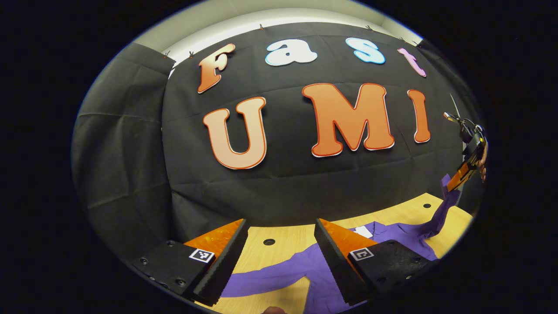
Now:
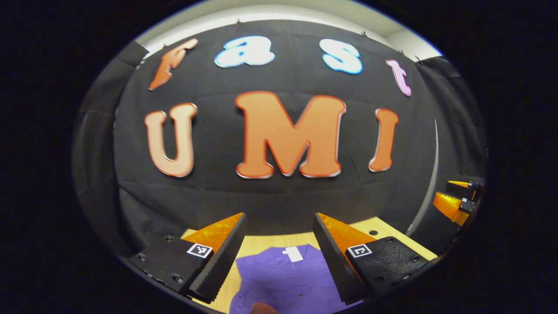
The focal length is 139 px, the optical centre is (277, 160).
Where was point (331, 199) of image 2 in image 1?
[392, 176]
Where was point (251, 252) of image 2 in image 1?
hidden
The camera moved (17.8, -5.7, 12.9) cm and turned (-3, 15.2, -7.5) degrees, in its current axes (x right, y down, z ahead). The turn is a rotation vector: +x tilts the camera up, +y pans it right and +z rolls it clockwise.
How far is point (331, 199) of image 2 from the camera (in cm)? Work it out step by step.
Match in image 1: (392, 176)
Lens distortion: too large to triangulate
Depth ≈ 51.4 cm
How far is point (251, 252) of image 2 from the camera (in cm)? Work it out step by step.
Match in image 1: hidden, so can't triangulate
Depth ≈ 47.5 cm
